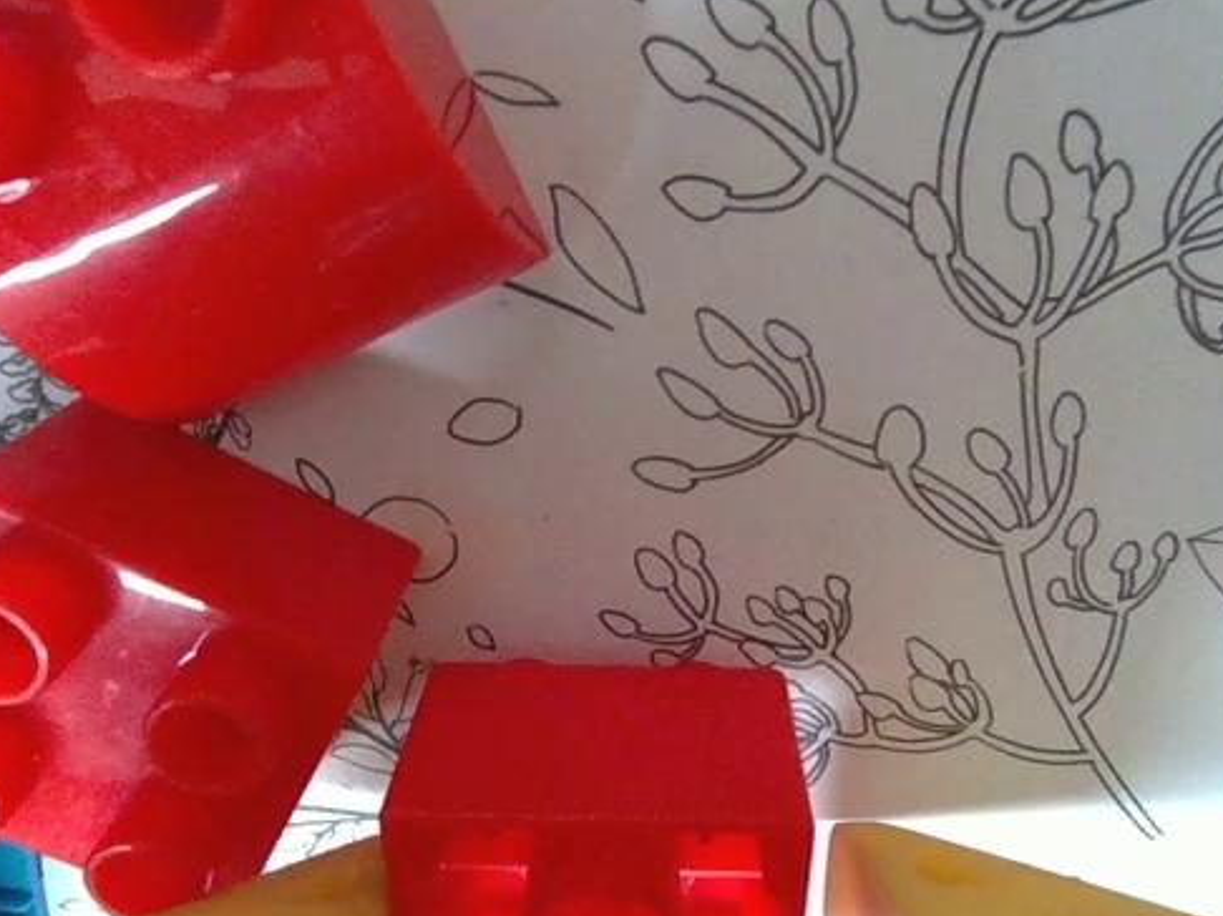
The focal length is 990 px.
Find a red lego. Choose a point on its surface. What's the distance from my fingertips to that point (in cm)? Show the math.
Where the fingertips would meet: pixel (633, 871), depth ≈ 9.3 cm
Red lego: pixel (590, 826), depth ≈ 7.4 cm
Ahead = object depth - fingertip depth = 7.4 - 9.3 = -1.9 cm
Right of the fingertips ≈ -0.4 cm
Down from the fingertips ≈ -1.1 cm
Distance = sqrt(ahead^2 + right^2 + down^2) = sqrt((-1.9)^2 + (-0.4)^2 + (-1.1)^2) = 2.2 cm
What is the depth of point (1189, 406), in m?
0.080
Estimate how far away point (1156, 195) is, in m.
0.073
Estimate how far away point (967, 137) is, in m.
0.072
